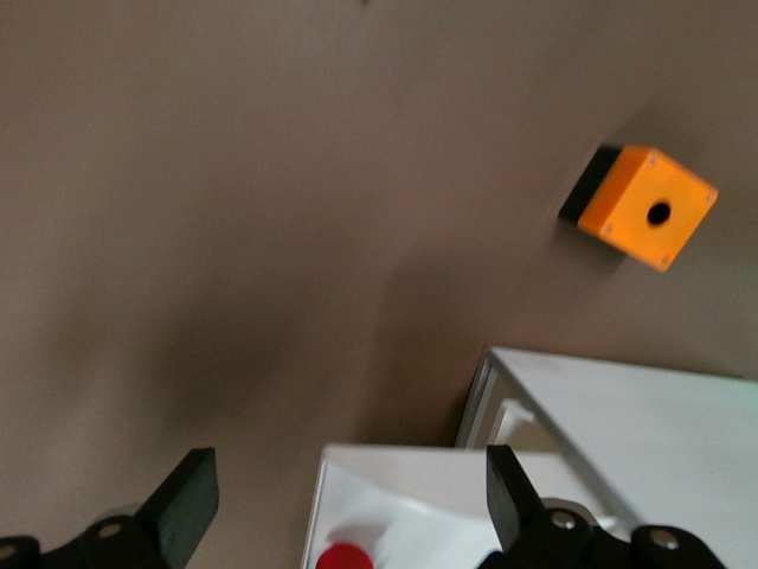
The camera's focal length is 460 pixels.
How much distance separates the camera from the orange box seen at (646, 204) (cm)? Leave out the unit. 35.7
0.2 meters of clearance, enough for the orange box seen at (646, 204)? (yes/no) yes
